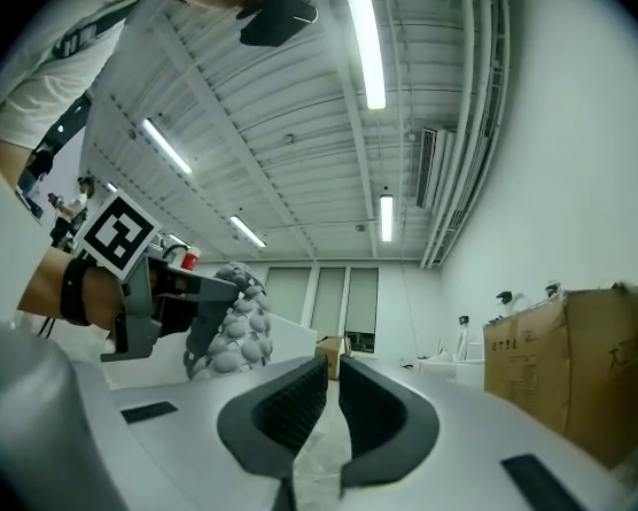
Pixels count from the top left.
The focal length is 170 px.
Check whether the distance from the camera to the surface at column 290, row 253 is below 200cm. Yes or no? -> no
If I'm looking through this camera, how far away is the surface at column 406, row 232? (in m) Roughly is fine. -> The camera is 3.39m from the surface at column 406, row 232.
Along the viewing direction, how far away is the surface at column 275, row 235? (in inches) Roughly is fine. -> It's 167in away.
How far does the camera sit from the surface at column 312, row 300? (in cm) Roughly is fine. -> The surface at column 312, row 300 sits about 432cm away.
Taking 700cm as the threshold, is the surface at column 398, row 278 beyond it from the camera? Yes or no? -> no
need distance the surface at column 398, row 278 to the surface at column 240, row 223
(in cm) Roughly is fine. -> 379cm or so.
